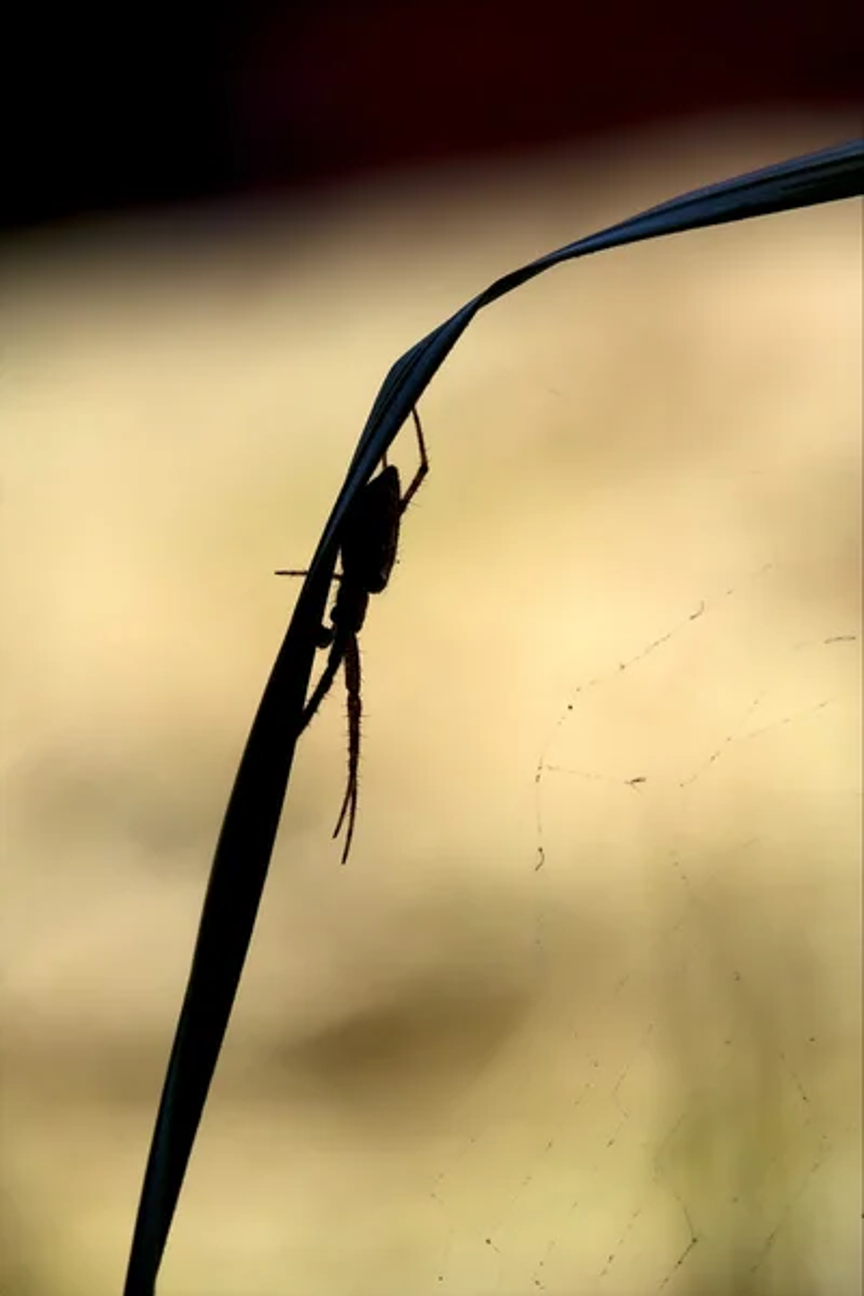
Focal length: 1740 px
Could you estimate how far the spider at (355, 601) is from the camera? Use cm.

10.8 cm

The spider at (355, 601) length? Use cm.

2.8 cm

